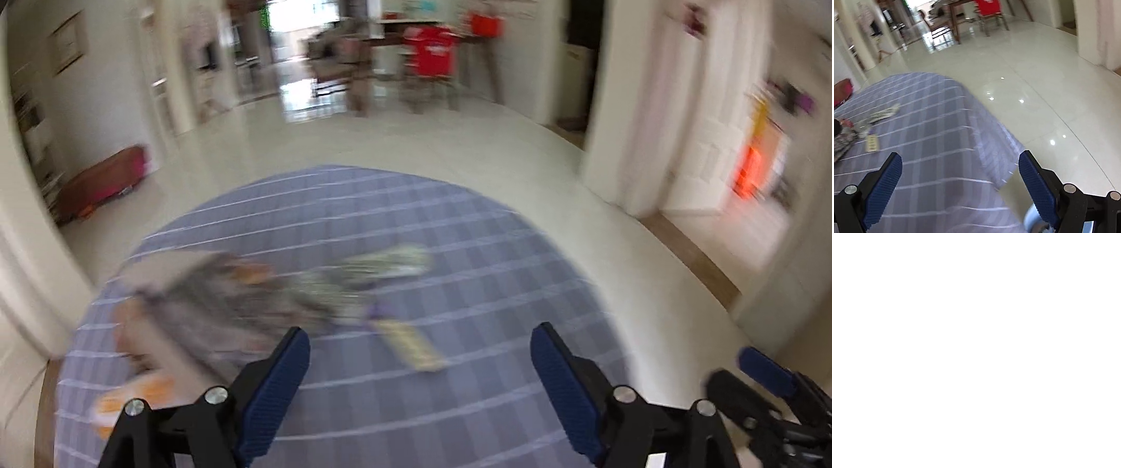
the bin at (1031, 219) depth: 56.6cm.
depth reading for the surface at (839, 176): 21.5cm.
more remote of the surface at (981, 56) and the surface at (895, 146): The surface at (981, 56).
depth to the surface at (953, 108): 26.9cm.
farther object (the surface at (845, 50) | the surface at (993, 205)): The surface at (845, 50).
sensor-to-surface at (840, 9) distance: 234.8cm.
